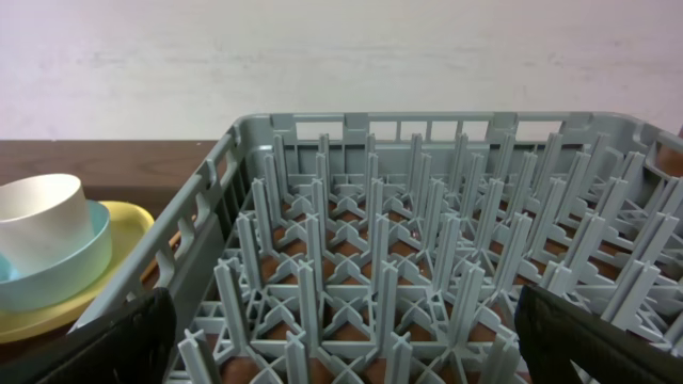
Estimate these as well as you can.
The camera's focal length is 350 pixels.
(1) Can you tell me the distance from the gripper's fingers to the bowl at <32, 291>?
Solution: 31.2 cm
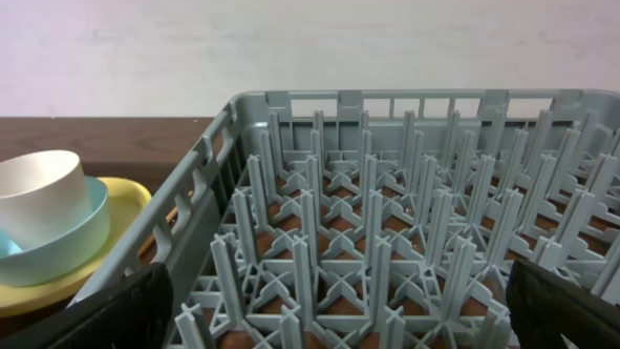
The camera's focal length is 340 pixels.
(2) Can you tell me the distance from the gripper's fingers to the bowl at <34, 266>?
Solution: 31.2 cm
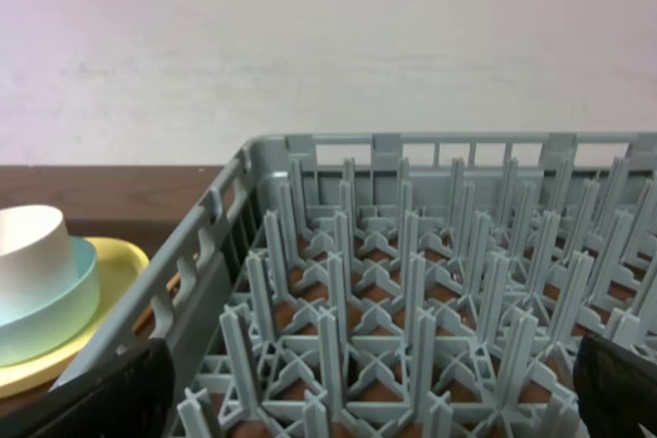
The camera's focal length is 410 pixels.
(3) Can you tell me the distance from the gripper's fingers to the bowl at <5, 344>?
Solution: 31.4 cm
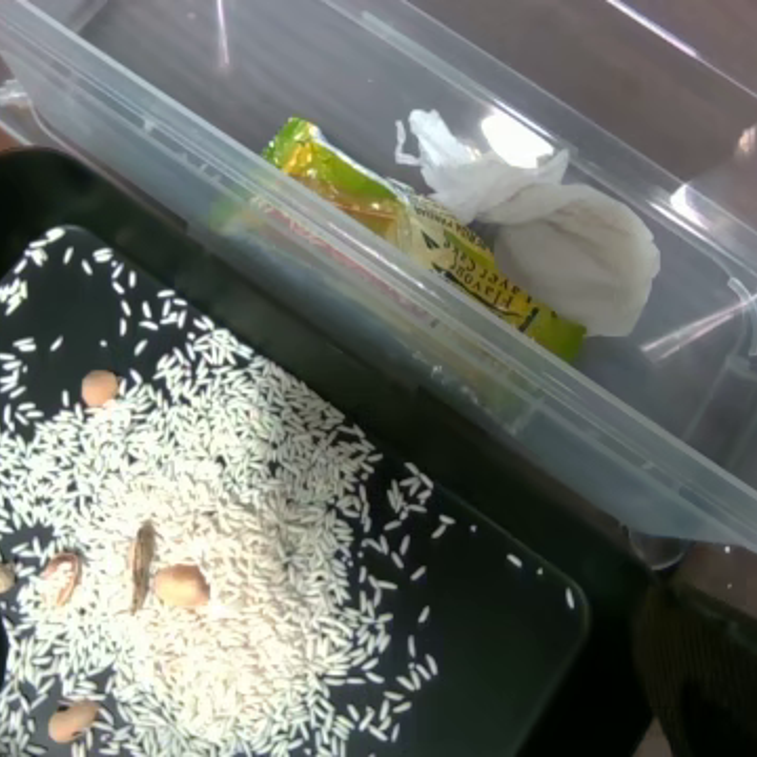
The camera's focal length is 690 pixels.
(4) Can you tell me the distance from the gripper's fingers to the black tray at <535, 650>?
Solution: 17.1 cm
